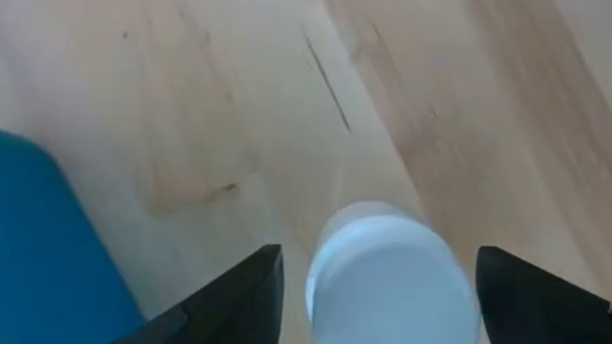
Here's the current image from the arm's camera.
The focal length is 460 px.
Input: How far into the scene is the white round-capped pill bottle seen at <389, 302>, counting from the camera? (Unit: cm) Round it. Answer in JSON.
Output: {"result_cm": 10}
